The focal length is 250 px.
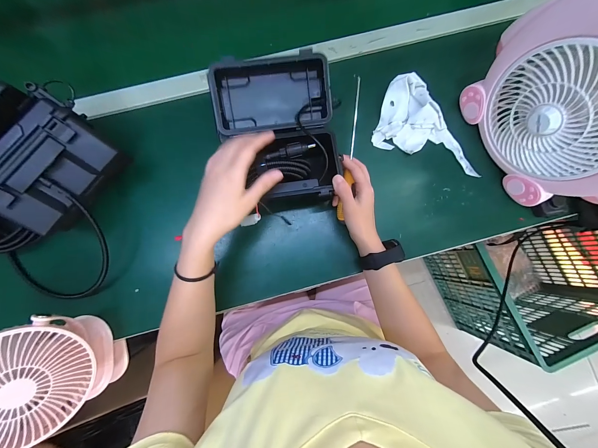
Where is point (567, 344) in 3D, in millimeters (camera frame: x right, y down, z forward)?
(781, 350, 739)

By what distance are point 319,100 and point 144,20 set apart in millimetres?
711

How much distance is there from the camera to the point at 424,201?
0.461 m

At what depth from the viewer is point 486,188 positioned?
1.511 ft

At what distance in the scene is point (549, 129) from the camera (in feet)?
1.151

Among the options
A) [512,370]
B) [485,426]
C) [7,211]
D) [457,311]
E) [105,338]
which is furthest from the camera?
[512,370]

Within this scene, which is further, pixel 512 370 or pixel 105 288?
pixel 512 370

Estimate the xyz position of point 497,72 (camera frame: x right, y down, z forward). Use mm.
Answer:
(311, -238, 397)

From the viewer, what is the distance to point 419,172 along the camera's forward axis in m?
0.463

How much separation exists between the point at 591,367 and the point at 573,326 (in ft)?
1.287

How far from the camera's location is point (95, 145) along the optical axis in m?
0.368

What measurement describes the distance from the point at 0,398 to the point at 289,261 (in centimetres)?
39.3

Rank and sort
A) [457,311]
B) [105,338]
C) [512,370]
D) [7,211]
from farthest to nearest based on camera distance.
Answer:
[512,370]
[457,311]
[105,338]
[7,211]

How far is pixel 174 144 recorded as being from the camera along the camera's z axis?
474 mm

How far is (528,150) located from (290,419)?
49.4cm

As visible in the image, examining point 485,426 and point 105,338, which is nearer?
point 485,426

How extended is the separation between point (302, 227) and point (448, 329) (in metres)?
0.994

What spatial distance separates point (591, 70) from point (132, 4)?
39.34 inches

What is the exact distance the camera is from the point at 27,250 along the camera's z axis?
1.424 ft

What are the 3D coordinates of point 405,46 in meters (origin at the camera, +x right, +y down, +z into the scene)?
(0.209, -0.347, 0.496)

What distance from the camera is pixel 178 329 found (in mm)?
335

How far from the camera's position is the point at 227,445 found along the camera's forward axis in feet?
0.649

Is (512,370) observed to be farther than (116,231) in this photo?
Yes
